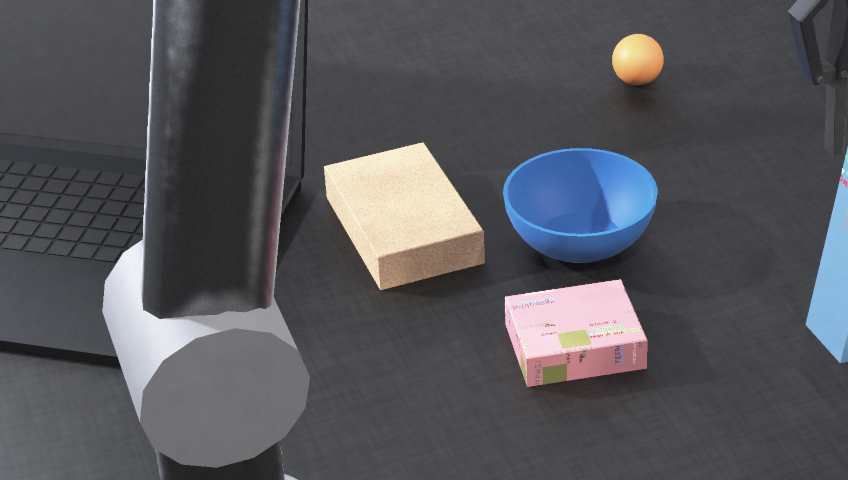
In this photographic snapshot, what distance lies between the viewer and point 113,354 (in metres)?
1.370

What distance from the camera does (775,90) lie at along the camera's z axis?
1628 millimetres

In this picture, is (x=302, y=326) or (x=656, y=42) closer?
(x=302, y=326)

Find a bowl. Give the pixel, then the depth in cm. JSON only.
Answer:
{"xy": [580, 203], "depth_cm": 149.3}

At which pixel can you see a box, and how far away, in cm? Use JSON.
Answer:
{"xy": [404, 216], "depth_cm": 145.3}

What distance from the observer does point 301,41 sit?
1503 mm

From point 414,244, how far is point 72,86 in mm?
334

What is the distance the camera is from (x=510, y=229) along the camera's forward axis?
58.52 inches

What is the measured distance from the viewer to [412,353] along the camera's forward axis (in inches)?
54.03

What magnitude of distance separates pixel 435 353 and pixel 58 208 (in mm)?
343

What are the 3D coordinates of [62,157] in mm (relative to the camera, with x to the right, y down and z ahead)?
(-292, -67, 1574)

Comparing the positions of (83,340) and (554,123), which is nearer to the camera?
(83,340)

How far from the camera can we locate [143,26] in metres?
1.533

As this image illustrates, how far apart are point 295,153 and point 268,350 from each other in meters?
0.498

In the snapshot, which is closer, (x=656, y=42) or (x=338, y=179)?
(x=338, y=179)

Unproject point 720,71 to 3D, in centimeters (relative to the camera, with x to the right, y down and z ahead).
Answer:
(25.2, -14.3, 165.6)

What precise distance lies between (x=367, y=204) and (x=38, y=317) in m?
0.257

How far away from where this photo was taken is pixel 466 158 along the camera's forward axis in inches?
61.70

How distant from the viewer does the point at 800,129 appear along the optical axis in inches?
62.14
